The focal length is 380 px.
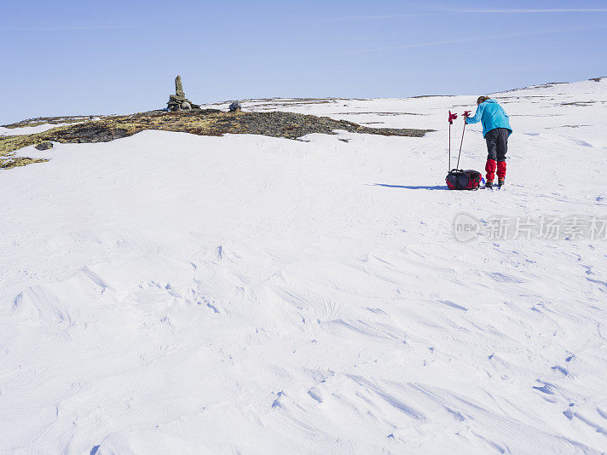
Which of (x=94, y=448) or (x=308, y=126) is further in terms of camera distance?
(x=308, y=126)

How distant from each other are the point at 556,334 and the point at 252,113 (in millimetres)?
14541

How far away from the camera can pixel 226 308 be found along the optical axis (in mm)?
3504

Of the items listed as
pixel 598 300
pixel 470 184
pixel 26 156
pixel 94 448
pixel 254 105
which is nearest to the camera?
pixel 94 448

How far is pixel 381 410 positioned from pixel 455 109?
36780 mm

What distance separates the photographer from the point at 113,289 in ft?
12.4

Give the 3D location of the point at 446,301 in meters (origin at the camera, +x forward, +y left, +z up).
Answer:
(3.49, -1.30, -0.67)

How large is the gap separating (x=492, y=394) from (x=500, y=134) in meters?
6.59

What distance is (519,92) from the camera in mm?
54634

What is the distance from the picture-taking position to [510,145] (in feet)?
37.9

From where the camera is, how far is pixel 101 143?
425 inches

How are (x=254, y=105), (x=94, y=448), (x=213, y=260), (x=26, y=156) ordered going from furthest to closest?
(x=254, y=105) → (x=26, y=156) → (x=213, y=260) → (x=94, y=448)

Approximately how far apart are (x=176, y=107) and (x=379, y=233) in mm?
19702

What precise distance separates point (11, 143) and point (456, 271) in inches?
571

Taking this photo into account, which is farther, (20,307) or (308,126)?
(308,126)

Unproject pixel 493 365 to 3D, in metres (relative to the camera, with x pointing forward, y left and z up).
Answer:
(2.69, -1.33, -0.97)

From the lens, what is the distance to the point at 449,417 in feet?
7.55

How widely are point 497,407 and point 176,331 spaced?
2429 mm

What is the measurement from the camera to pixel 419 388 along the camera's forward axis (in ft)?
8.22

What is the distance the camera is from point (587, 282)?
3774 millimetres

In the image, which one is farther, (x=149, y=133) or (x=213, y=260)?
(x=149, y=133)

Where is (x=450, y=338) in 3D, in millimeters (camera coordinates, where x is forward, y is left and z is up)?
(2989, -1147, -868)

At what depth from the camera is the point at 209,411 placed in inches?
93.8
